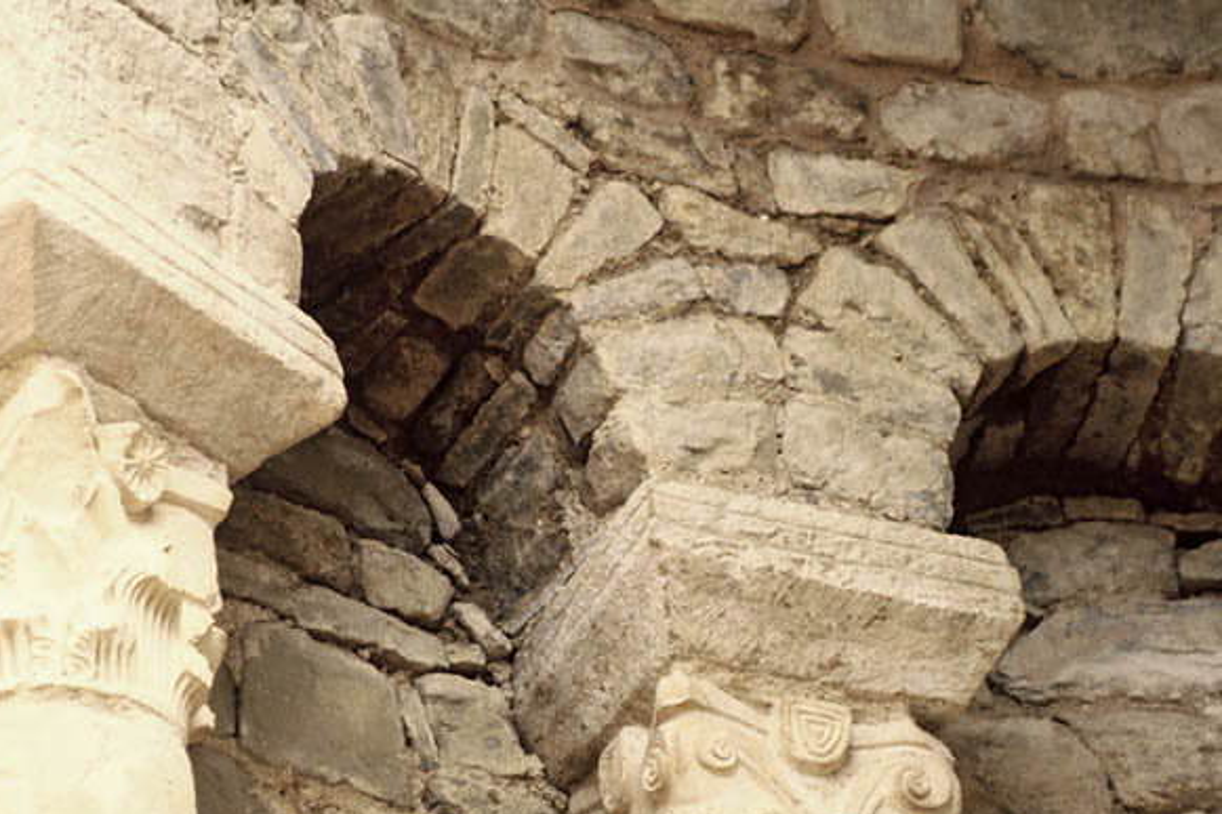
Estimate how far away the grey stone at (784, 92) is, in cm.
475.8
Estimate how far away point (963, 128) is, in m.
4.809
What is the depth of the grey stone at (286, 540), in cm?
432.4
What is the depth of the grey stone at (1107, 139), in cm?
487.5
